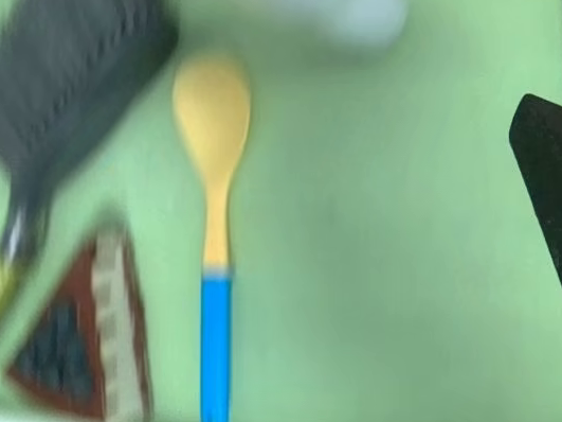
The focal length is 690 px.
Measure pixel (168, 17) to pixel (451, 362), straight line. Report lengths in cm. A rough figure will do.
My estimate is 20cm.
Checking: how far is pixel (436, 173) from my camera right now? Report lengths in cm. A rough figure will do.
31cm, roughly.
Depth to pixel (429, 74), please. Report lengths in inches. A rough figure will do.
It's about 12in away.
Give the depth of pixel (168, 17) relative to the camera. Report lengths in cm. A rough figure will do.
Its depth is about 32cm.
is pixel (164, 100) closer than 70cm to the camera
yes
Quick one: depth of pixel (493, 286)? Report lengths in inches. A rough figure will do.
That's 12in.
